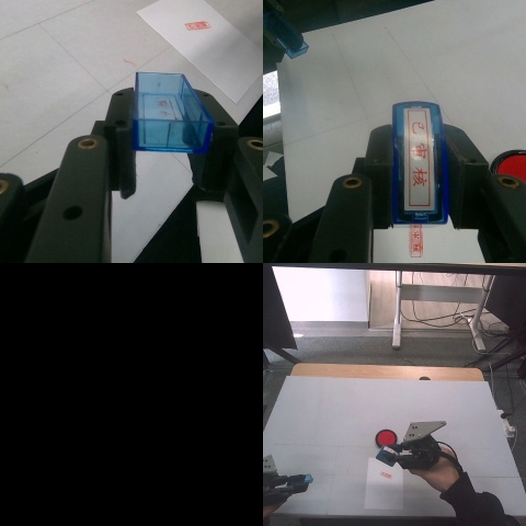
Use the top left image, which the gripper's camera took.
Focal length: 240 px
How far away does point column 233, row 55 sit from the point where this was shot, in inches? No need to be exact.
About 11 in.
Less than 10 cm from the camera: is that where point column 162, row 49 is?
No.
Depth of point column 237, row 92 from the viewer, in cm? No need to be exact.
About 25 cm.
